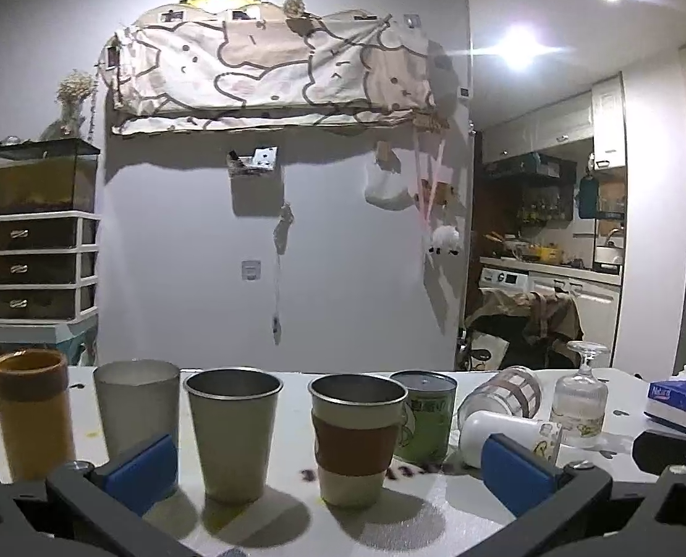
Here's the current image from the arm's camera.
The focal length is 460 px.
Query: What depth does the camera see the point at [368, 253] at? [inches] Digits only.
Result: 53.3
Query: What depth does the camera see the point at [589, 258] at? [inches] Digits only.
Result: 107.0
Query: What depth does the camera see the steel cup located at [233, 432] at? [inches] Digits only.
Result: 13.2
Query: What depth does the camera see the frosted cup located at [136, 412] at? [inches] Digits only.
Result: 12.5
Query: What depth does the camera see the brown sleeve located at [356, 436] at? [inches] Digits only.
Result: 13.4
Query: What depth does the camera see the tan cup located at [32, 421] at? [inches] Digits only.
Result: 11.6
